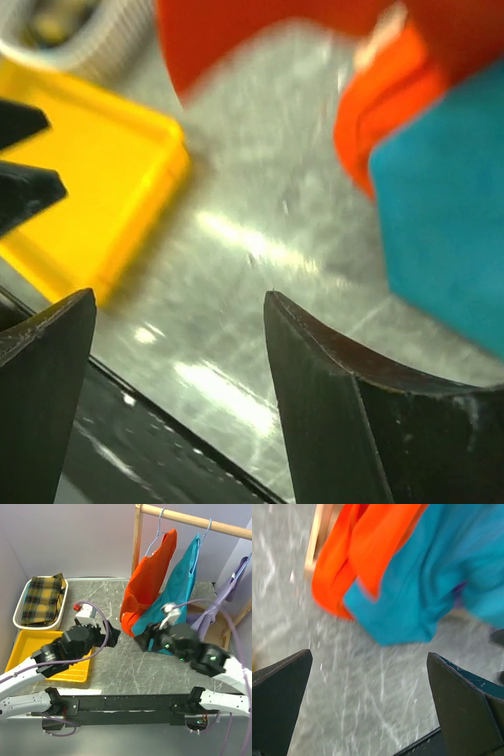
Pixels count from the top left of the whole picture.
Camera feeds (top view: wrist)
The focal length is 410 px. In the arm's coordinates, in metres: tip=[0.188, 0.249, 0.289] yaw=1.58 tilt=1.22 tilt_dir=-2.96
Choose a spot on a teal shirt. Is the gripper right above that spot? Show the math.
Teal shirt: at (457, 231)
Where the gripper would land: (316, 349)
Gap right in the picture: about 0.127 m
Gap up in the picture: about 0.086 m
Picture right, in the arm's axes = (cos(yaw), sin(yaw)) = (cos(1.58), sin(1.58)) = (-0.009, 1.000)
Picture up, in the arm's axes = (-sin(yaw), cos(yaw)) = (-1.000, -0.009)
Move = gap right * picture right + gap up * picture up = 0.127 * (-0.009, 1.000) + 0.086 * (-1.000, -0.009) = (-0.087, 0.126) m
Target = tip + move = (0.188, 0.249) + (-0.087, 0.126) = (0.101, 0.375) m
Distance to move = sqrt((-0.087)^2 + 0.126^2) = 0.153 m
Lined up (within 0.02 m)? 0.153 >= 0.02, so no
